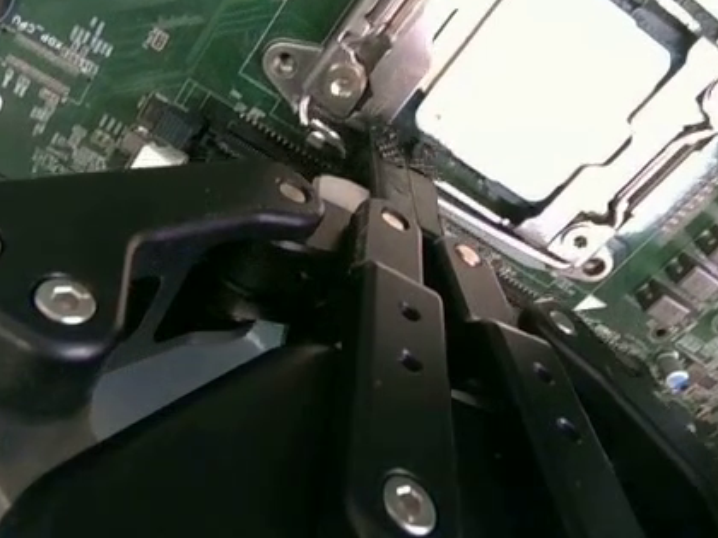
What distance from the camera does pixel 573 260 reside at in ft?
0.557

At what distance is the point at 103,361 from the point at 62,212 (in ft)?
0.070

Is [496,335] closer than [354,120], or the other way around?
[496,335]

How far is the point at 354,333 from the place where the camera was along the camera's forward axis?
0.279 feet

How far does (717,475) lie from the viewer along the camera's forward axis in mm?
98

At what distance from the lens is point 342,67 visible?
140mm

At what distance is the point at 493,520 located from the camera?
3.02 inches

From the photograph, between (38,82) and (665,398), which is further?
(665,398)

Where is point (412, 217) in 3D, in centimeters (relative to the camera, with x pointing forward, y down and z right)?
(12.8, -1.0, 1.0)

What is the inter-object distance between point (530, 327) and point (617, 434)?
0.022 m

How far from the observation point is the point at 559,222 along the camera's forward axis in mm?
162

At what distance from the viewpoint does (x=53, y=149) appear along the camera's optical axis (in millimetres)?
156

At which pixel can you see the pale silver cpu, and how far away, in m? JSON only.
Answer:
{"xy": [547, 79], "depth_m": 0.139}

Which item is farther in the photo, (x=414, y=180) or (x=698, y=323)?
(x=698, y=323)

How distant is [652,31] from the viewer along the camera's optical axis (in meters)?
0.136

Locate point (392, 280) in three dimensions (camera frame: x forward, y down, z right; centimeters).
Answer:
(9.8, 0.2, 0.5)

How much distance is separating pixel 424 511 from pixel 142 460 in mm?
26
